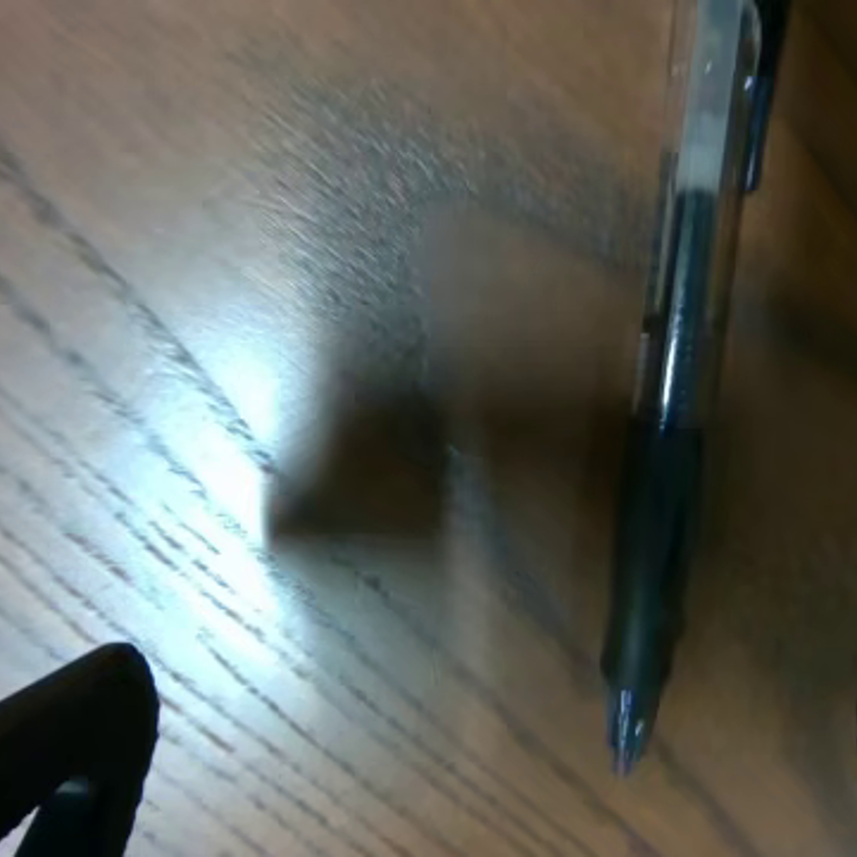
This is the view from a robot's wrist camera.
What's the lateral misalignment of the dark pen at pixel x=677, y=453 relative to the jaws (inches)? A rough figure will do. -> right by 1
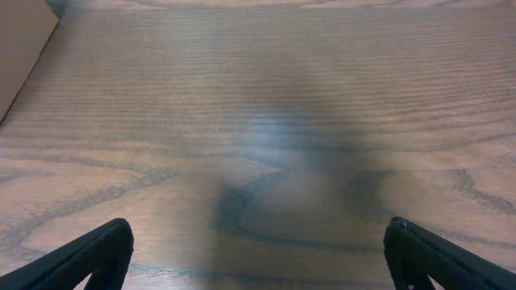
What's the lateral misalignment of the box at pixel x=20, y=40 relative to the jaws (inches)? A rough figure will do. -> left by 8
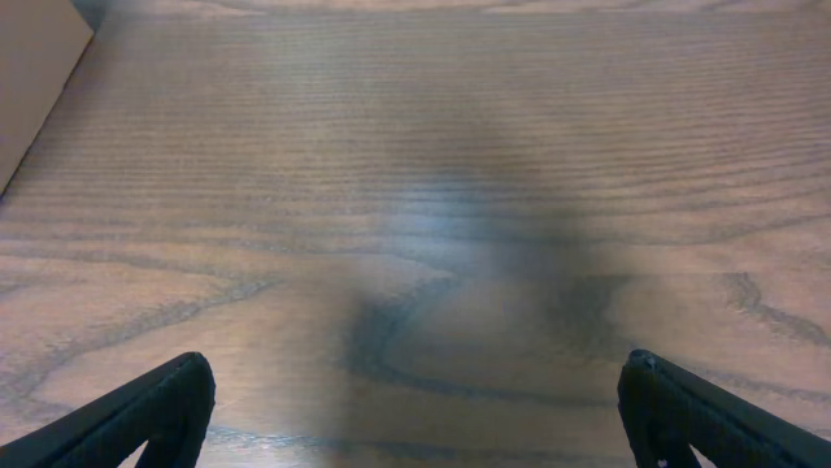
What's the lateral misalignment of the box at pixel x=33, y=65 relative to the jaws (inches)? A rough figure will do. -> left by 8
